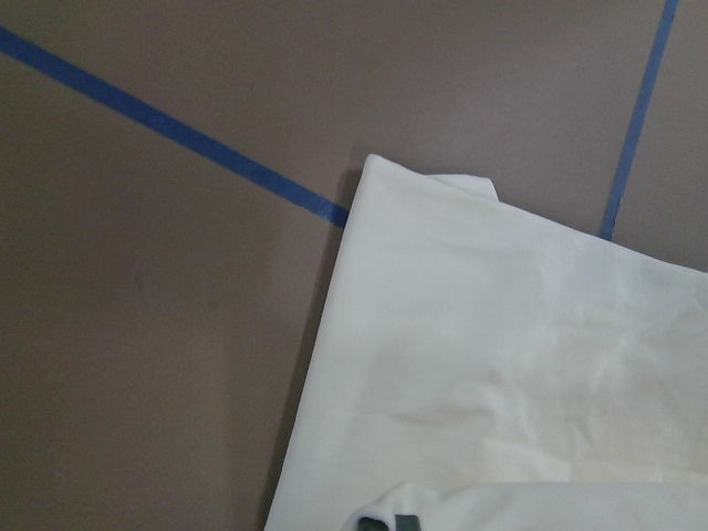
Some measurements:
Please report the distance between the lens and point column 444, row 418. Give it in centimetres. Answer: That's 26.8 centimetres.
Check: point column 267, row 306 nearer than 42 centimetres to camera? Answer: yep
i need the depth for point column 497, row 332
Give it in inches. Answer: Its depth is about 11.1 inches.
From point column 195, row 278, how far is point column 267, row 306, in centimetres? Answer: My estimate is 3.6 centimetres.
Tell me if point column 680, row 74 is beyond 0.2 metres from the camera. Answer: yep
